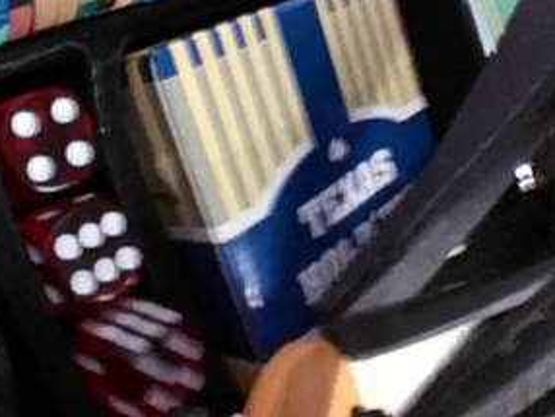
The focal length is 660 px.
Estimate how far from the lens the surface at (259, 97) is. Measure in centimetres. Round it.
about 11 centimetres

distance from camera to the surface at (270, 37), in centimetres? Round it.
about 11 centimetres

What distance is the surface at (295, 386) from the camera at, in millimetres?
about 99 millimetres

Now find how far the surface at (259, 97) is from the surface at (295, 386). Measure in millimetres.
about 48 millimetres

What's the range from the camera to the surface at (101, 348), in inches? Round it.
about 4 inches

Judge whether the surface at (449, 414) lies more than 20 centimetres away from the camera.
no

